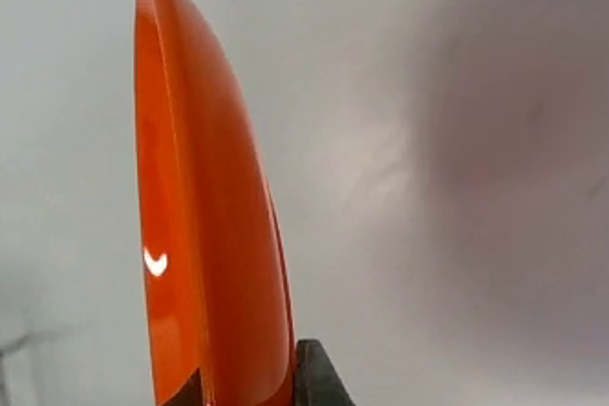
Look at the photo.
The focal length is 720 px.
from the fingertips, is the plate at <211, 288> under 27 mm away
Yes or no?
no
